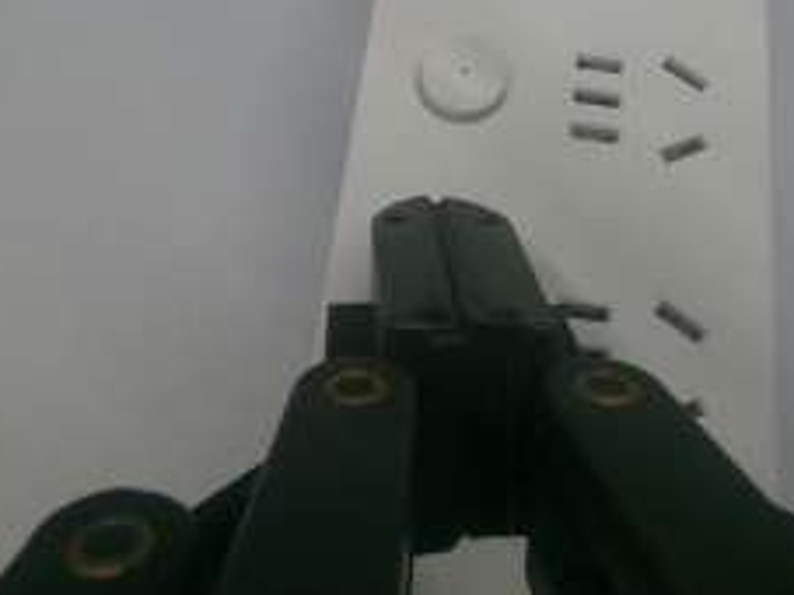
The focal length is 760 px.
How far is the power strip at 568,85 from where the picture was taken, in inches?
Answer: 5 in
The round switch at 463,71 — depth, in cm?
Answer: 12 cm
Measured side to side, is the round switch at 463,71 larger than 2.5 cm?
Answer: no
